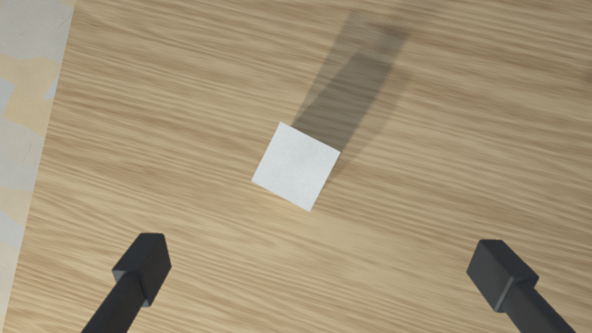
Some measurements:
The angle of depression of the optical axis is 84 degrees.
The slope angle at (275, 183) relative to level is 0 degrees.
